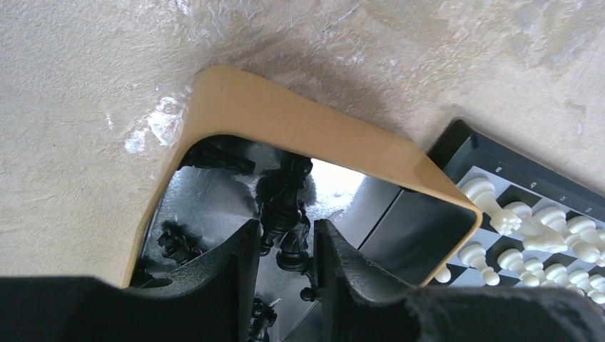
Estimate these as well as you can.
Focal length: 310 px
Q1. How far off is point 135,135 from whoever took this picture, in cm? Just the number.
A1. 12.2

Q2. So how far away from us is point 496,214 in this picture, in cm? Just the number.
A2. 14.0

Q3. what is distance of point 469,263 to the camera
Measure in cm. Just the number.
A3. 18.7

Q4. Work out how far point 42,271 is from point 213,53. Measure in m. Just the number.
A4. 0.141

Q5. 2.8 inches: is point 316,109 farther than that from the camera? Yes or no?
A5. yes

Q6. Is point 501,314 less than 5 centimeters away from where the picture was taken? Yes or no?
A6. yes

